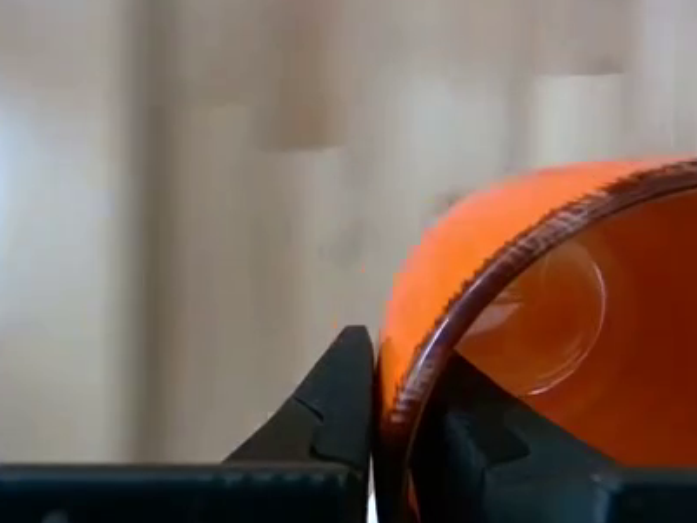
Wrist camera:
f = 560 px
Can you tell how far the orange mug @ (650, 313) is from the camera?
~134 mm
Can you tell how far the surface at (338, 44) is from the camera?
~251 mm
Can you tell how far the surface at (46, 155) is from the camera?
~219 mm
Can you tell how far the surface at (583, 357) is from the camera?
~143 mm
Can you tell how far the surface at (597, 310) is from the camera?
~142 mm
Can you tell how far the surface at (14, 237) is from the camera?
~220 mm
